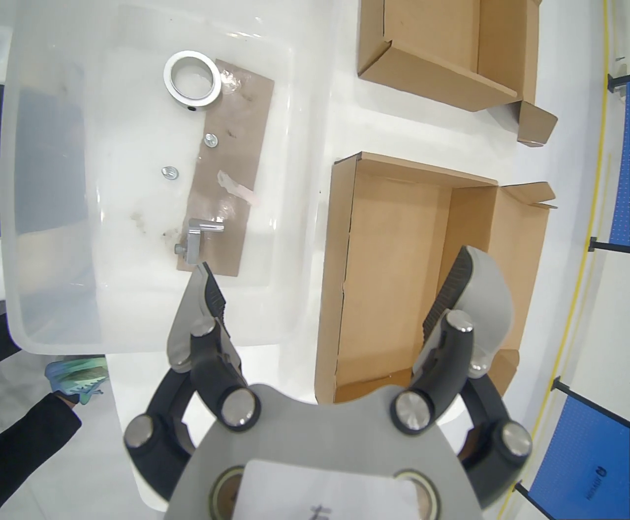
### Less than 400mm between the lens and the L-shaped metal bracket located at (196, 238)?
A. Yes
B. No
A. Yes

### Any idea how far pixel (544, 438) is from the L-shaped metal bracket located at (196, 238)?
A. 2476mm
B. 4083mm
B. 4083mm

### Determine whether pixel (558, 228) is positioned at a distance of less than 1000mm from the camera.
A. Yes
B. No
B. No

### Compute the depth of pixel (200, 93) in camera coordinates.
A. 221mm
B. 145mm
A. 221mm

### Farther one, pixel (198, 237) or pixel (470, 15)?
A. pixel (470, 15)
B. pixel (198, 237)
A. pixel (470, 15)

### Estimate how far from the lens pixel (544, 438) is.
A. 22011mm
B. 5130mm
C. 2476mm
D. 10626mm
C. 2476mm

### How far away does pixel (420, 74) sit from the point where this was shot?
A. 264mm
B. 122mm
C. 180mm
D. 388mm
A. 264mm

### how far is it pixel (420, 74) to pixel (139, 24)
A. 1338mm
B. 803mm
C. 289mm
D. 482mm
C. 289mm

